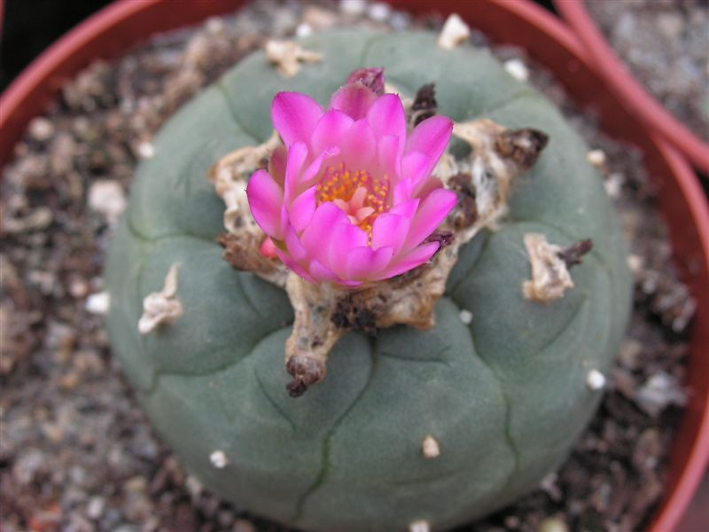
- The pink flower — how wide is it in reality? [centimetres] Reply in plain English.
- The pink flower: about 2.4 centimetres.
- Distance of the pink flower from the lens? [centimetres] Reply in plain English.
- 14.8 centimetres or so.
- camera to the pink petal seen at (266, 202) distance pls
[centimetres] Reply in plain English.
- It's roughly 14.2 centimetres from the lens.
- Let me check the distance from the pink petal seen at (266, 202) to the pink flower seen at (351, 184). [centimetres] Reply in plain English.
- 1.1 centimetres or so.
